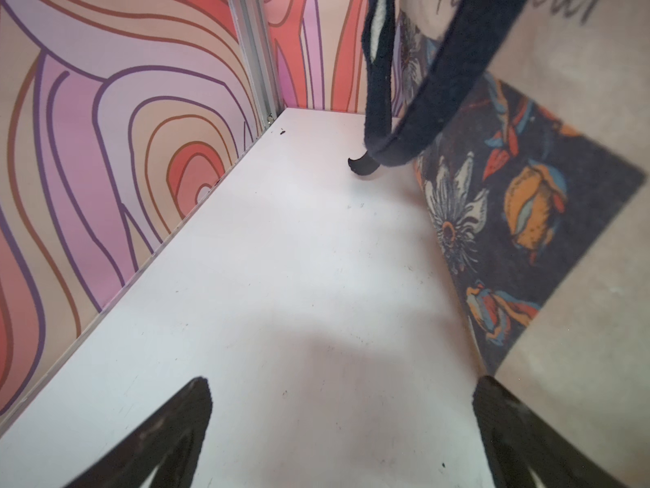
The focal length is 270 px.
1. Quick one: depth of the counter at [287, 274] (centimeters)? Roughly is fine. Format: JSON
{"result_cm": 23}
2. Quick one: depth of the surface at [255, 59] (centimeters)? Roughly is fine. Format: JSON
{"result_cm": 41}
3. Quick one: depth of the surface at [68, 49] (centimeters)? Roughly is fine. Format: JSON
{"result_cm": 22}
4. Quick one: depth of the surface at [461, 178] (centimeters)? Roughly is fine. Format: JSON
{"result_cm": 13}
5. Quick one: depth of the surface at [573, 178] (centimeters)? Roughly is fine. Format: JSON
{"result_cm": 8}
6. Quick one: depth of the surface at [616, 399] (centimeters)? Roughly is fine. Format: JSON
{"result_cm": 8}
